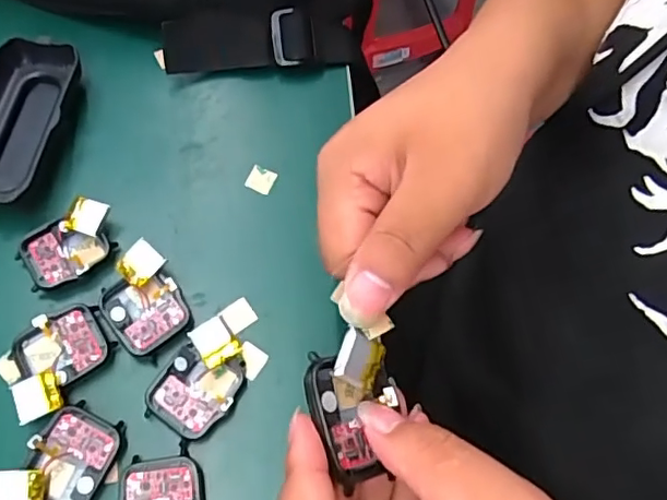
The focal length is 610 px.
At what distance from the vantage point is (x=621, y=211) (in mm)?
287

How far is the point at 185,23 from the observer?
0.371 meters

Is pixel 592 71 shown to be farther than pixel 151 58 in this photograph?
No

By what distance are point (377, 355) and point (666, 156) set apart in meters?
0.146

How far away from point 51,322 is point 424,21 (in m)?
1.117

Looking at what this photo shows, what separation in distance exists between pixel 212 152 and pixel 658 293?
9.62 inches

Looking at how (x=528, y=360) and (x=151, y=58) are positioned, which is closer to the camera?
(x=528, y=360)

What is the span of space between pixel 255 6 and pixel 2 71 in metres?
0.165

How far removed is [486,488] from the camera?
0.648 feet

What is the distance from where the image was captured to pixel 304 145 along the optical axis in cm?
37.6

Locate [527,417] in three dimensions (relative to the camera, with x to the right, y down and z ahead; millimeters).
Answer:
(106, 91, 351)

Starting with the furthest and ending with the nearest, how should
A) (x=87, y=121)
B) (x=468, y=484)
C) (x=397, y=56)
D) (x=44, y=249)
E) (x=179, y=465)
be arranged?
(x=397, y=56), (x=87, y=121), (x=44, y=249), (x=179, y=465), (x=468, y=484)

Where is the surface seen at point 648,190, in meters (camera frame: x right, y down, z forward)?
(0.135, -0.026, 0.272)

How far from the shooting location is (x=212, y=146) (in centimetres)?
36.9

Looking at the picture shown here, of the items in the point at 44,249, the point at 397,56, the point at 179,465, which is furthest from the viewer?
the point at 397,56

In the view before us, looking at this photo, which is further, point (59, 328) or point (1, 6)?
point (1, 6)

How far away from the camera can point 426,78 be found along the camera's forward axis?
26.3 centimetres

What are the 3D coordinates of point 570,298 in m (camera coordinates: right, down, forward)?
(0.120, 0.024, 0.325)

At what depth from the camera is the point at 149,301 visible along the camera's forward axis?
0.324m

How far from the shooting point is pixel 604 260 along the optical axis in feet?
0.967

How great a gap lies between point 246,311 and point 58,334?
0.097 meters

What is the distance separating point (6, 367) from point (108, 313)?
0.190 feet

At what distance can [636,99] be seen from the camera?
0.275 metres
